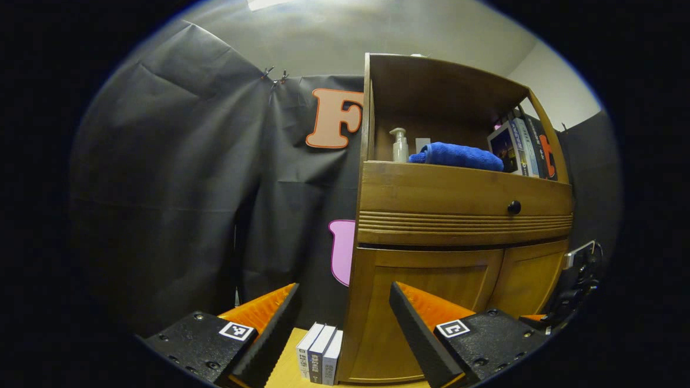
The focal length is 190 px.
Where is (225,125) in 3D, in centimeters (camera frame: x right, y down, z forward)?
(-39.0, -25.8, 48.8)

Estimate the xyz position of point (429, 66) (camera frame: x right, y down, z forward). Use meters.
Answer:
(0.249, -0.425, 0.387)

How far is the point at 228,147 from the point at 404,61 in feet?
1.991

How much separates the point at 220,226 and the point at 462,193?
55.1 centimetres

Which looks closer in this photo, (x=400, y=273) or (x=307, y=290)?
(x=400, y=273)

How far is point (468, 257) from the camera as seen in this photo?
0.788ft

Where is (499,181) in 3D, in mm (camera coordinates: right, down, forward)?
(266, -26, 244)

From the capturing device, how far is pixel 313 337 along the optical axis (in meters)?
0.338

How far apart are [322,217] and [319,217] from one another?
0.012m

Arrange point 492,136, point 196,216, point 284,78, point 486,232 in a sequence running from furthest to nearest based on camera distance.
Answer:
point 284,78 → point 492,136 → point 196,216 → point 486,232

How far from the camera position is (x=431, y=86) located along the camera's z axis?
1.539 feet

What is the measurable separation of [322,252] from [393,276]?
15.25 inches

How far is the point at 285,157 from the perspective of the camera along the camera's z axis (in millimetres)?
674

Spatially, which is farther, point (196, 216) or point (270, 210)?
point (270, 210)

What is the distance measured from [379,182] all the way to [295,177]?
1.428 ft

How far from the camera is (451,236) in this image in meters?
0.249

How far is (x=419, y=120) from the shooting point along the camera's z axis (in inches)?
25.51

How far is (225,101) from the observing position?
0.485 m

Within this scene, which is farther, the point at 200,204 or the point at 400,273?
the point at 200,204

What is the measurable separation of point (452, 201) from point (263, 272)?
0.573 metres

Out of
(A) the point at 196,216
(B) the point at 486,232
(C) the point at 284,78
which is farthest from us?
(C) the point at 284,78

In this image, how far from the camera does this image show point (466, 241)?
9.53 inches

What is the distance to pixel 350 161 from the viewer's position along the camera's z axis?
0.674 meters
